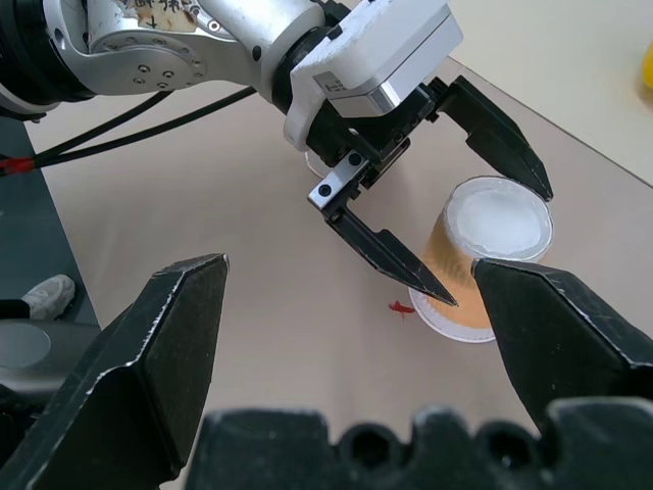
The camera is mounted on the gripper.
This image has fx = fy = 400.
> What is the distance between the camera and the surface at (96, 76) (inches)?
Approx. 8.3 in.
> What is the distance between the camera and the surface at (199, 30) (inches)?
Approx. 7.4 in.
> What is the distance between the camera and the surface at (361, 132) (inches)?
Approx. 7.3 in.
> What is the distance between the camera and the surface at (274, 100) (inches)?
Approx. 8.2 in.
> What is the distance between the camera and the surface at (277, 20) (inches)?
Approx. 7.1 in.
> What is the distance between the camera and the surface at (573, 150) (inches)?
Approx. 13.8 in.
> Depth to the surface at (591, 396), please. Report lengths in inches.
Approx. 2.5 in.
